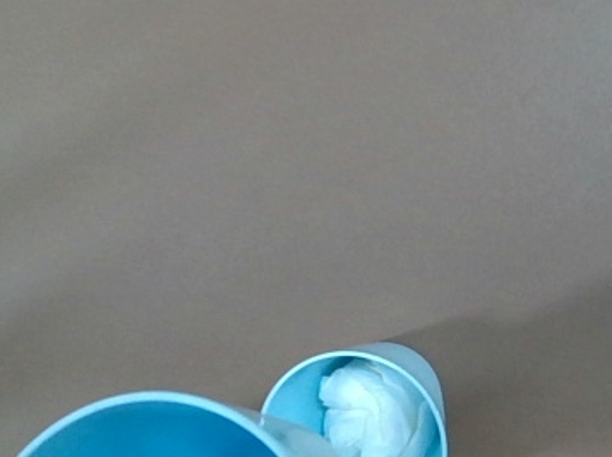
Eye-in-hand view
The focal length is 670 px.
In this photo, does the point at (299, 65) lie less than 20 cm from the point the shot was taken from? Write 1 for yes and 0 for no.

0

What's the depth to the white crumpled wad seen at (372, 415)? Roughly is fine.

About 28 cm.

